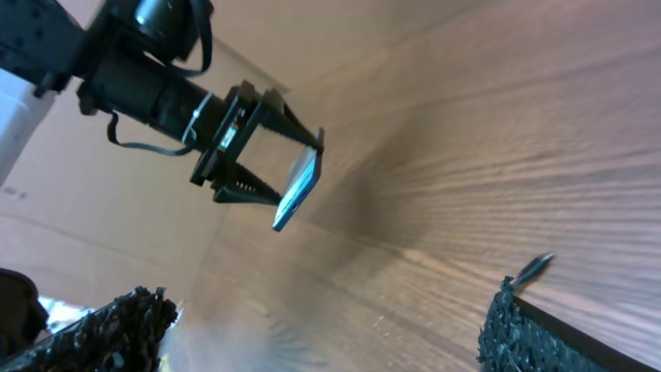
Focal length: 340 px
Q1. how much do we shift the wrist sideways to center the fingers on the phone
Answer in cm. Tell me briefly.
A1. Looks like 2.3 cm left.

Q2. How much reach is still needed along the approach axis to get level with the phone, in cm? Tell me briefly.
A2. 24.1 cm from the fingertips.

